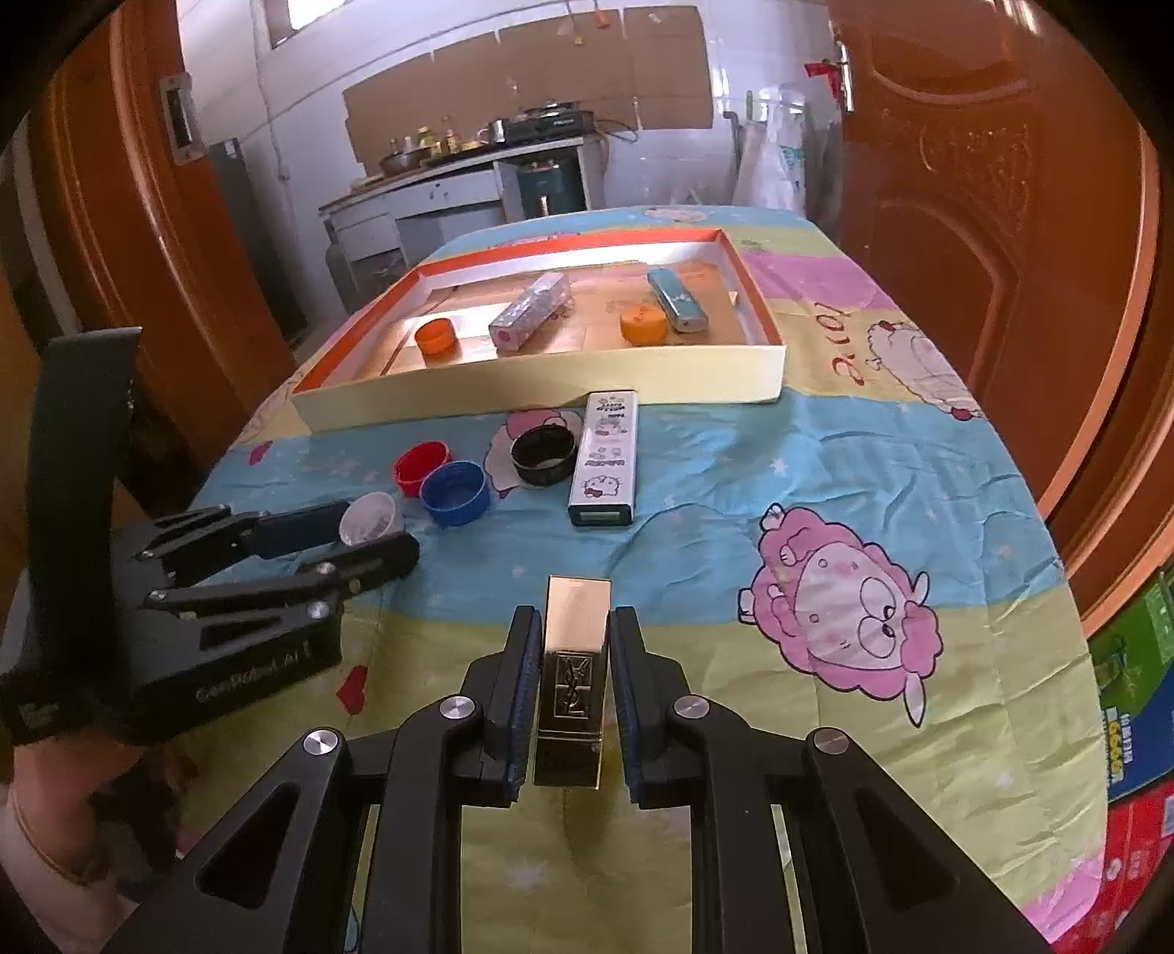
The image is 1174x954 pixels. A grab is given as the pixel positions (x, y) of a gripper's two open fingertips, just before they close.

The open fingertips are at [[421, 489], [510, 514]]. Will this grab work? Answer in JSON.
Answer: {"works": false, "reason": "blocked"}

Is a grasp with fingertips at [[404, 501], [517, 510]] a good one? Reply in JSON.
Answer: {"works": false, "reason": "blocked"}

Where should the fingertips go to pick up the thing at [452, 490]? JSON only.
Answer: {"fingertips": [[415, 562], [498, 445]]}

